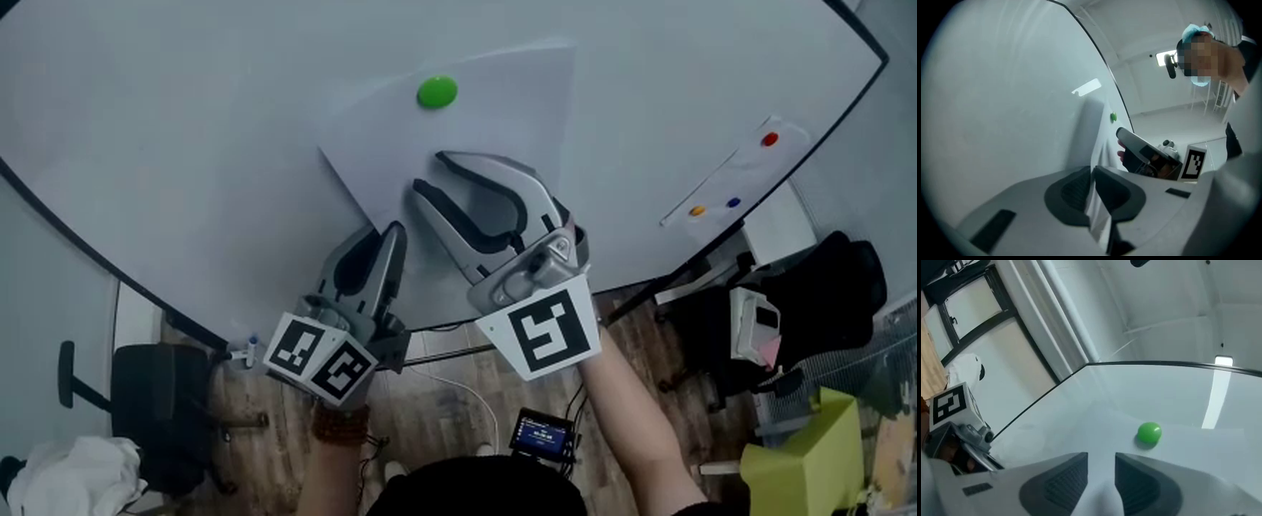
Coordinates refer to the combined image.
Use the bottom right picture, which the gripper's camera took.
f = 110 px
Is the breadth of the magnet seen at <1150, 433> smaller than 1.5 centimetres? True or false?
False.
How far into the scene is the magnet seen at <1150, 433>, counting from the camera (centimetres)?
12.5
